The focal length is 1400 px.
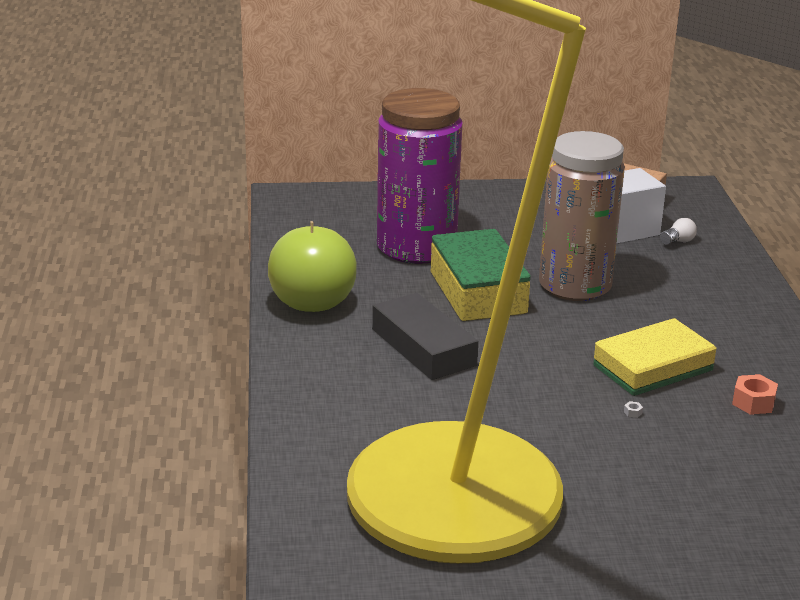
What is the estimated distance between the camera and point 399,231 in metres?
1.333

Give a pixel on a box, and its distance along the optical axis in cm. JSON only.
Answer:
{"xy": [425, 336], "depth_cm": 118.2}

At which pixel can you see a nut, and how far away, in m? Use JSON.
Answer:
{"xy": [633, 409], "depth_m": 1.126}

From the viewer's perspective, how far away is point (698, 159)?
362.8cm

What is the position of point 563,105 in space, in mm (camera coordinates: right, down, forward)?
(102, -122, 876)

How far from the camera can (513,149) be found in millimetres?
1781

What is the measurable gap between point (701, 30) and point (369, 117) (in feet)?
9.597

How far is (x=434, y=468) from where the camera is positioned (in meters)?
1.032

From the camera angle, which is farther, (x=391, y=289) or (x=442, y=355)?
(x=391, y=289)

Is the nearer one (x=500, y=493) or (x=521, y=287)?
(x=500, y=493)

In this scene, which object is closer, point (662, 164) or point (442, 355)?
point (442, 355)

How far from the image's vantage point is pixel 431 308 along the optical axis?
48.18 inches

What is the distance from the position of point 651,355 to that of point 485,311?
0.164 metres

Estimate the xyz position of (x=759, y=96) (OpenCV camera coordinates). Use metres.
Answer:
(1.034, -0.585, 4.035)

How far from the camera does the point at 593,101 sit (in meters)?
1.759

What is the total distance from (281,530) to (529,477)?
18.4 cm

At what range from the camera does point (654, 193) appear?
1.387 meters

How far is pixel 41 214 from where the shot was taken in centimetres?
326.4

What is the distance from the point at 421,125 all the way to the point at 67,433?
1419 millimetres
